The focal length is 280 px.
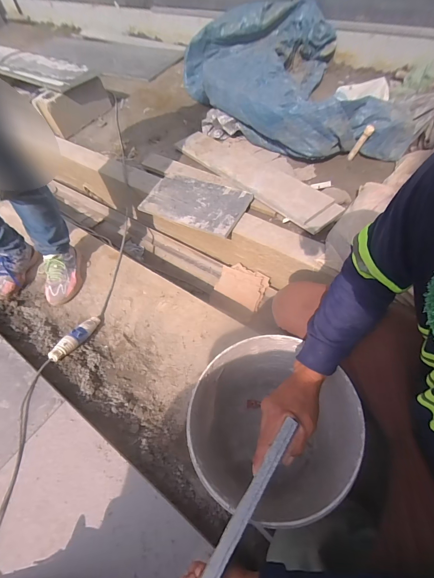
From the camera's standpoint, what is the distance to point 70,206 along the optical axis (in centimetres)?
166.8

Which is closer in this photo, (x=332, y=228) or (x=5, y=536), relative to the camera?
(x=5, y=536)

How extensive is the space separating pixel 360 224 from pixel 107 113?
5.385 ft

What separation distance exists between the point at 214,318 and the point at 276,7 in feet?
7.274

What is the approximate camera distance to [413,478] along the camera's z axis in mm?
433

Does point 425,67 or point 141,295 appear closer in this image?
point 141,295

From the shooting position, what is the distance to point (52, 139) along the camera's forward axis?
5.209ft

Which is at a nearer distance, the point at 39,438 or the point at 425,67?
the point at 39,438

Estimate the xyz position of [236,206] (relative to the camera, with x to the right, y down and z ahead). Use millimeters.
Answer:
(81, -328, 1142)

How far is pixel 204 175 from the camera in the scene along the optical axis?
1.323 metres

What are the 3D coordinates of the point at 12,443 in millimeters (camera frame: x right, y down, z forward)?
(-500, 381, 689)

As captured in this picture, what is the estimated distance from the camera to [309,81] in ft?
5.853

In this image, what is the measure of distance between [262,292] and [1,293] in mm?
967

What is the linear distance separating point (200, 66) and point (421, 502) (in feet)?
7.694

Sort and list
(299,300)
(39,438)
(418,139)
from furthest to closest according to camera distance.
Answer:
(418,139)
(39,438)
(299,300)

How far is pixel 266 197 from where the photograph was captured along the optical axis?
113.0cm

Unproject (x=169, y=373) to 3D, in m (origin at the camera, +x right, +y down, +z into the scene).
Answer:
(-0.145, 0.261, 0.860)

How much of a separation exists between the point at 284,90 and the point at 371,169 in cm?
60.0

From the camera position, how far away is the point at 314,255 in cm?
99.6

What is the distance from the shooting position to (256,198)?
1.160m

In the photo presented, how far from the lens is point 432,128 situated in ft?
4.041

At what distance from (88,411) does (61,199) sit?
4.645ft

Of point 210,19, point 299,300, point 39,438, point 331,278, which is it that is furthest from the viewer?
point 210,19
